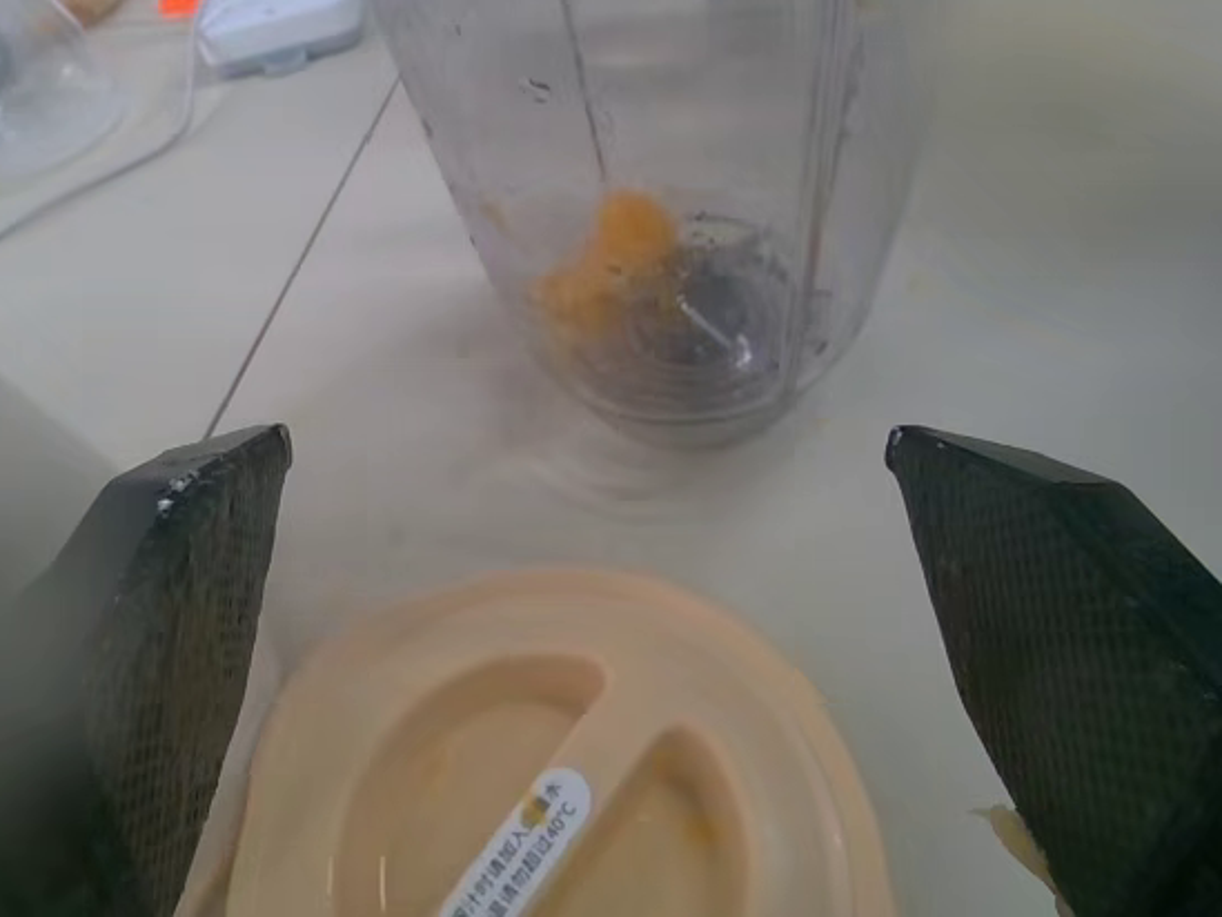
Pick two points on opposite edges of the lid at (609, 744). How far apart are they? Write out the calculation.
Actual size ≈ 12.2 cm
Edge pixels: (261, 744), (842, 744)
Apparent size = 842 - 261 = 581 px
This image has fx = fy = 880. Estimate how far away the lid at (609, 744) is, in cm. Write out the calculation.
Distance from the camera = focal length × actual size / apparent size = 880 × 12.2 / 581 = 18.5 cm
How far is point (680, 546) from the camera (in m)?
0.227
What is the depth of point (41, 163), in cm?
43.9
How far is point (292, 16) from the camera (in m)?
0.447
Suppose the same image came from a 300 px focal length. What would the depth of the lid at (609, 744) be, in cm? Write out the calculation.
Distance from the camera = focal length × actual size / apparent size = 300 × 12.2 / 581 = 6.3 cm
